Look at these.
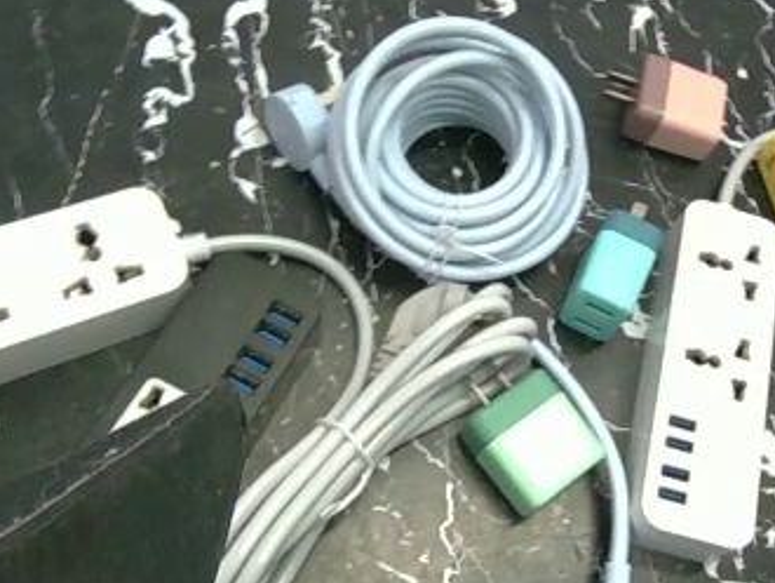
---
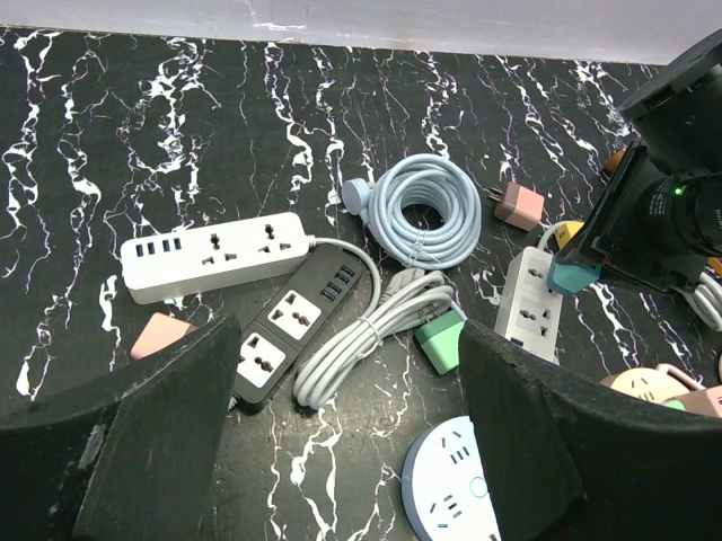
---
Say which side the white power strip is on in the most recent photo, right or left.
Left

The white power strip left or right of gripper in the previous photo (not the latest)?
Right

